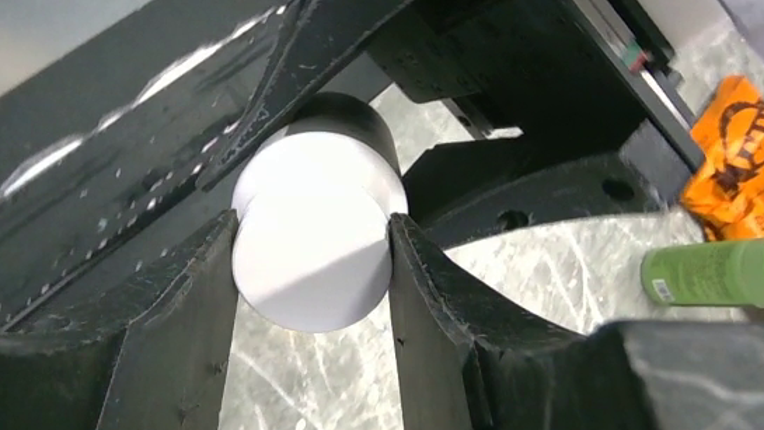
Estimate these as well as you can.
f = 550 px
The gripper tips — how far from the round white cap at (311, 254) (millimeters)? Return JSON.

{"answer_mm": 20}

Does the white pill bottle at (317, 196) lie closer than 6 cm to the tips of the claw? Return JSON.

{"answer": true}

